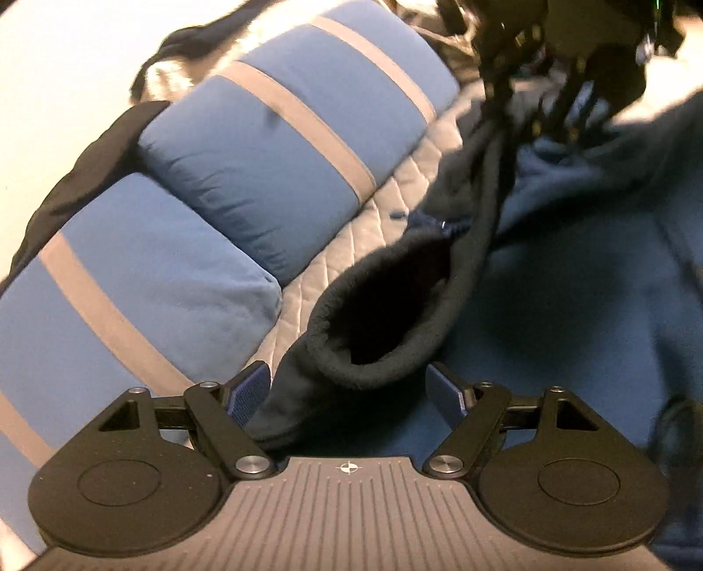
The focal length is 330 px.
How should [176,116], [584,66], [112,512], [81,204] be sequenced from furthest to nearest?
[176,116] > [81,204] > [584,66] > [112,512]

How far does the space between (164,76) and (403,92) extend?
0.425 m

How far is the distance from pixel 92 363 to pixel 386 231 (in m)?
0.377

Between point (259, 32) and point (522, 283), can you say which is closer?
point (522, 283)

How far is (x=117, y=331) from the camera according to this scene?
0.955ft

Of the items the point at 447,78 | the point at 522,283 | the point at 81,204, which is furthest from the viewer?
the point at 447,78

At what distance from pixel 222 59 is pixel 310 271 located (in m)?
0.447

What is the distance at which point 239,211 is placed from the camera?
0.374 metres

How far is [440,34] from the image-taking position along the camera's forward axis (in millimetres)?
507

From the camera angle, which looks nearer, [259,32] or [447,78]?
[259,32]

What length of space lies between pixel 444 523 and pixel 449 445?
0.079 feet

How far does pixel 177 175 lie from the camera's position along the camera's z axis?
1.136 feet

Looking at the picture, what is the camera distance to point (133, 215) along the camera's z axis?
341 mm

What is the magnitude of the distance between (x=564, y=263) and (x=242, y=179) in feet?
1.173

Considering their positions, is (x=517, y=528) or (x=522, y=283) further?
(x=522, y=283)

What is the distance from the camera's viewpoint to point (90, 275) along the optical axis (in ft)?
0.949

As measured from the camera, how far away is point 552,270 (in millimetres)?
182

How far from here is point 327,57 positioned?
428 millimetres

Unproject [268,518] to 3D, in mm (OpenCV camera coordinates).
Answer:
(-14, 40, 47)

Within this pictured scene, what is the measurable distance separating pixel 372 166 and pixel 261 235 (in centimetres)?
19.7

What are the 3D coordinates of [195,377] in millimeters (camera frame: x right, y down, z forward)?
(-175, 93, 333)

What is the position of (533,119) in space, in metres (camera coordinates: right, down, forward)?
(0.110, -0.106, 0.152)

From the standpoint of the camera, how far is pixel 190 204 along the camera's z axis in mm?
359
